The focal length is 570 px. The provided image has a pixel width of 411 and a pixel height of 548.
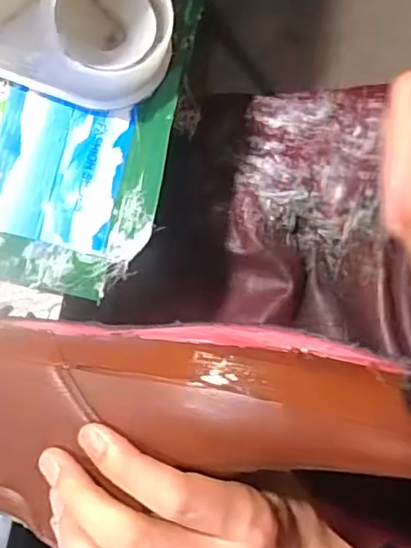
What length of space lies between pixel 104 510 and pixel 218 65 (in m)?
1.097

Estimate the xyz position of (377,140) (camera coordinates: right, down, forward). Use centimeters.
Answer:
(14.6, -12.0, 51.7)

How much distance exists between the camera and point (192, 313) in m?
0.535

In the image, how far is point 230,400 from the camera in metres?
0.251

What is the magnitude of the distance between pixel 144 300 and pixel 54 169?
18.2cm

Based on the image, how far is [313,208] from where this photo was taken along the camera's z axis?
0.523m

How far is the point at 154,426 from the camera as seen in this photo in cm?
26.9

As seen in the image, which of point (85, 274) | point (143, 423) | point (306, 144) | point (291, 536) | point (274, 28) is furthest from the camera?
point (274, 28)

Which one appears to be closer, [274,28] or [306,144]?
[306,144]

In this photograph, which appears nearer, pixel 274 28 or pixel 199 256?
pixel 199 256

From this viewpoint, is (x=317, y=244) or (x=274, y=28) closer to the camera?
(x=317, y=244)

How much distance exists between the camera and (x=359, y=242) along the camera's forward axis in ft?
1.577

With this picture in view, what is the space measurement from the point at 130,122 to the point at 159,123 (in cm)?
2.4

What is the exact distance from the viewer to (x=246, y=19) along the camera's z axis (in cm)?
121.9

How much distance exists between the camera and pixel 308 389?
0.250 meters

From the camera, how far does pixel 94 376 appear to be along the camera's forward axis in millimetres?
273

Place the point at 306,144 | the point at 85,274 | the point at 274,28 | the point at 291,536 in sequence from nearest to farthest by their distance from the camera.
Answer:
1. the point at 291,536
2. the point at 85,274
3. the point at 306,144
4. the point at 274,28

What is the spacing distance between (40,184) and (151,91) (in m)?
0.104

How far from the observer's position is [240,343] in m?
0.272

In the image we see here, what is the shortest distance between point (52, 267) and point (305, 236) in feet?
0.808

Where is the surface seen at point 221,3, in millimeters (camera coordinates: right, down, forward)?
(34, -594, 1195)

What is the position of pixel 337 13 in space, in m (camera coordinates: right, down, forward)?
(0.284, -0.573, 1.240)

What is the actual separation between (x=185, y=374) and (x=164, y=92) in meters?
0.220
